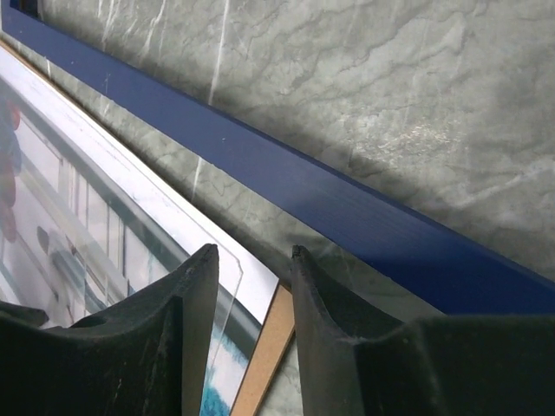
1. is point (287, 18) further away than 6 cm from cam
Yes.
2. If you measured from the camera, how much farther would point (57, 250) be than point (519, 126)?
22.1 cm.
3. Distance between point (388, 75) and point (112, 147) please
17.7 cm.
